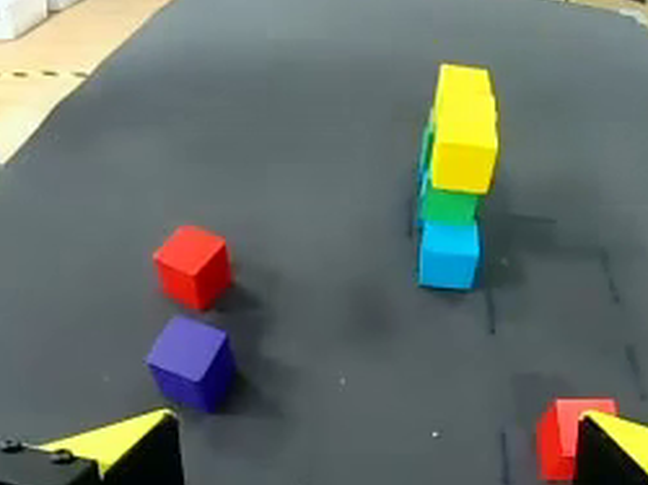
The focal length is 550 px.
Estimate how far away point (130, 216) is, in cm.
33.7
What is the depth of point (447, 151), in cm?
27.7
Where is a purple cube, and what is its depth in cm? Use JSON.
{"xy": [193, 364], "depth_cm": 22.6}
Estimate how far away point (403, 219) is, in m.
0.359
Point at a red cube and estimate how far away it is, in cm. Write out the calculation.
Pixel: (193, 260)
Endpoints: (165, 241), (221, 289)
Size in the image = sqrt((221 - 165)^2 + (289 - 241)^2) = 74 px
Actual size ≈ 4.0 cm
Depth = focal length * actual size / size in the image = 550 * 4.0 / 74 = 29.7 cm
